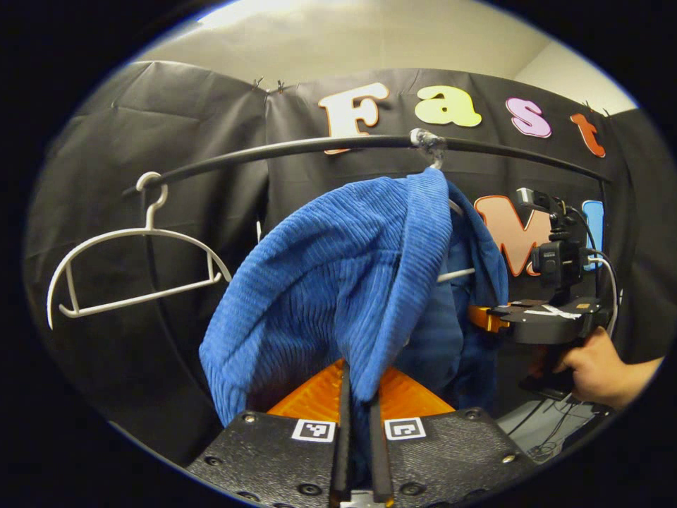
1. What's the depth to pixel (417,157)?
Close to 588mm.
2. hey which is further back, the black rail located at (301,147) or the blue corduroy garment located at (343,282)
That's the black rail.
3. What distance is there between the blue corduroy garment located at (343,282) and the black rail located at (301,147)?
About 174mm, straight-line.
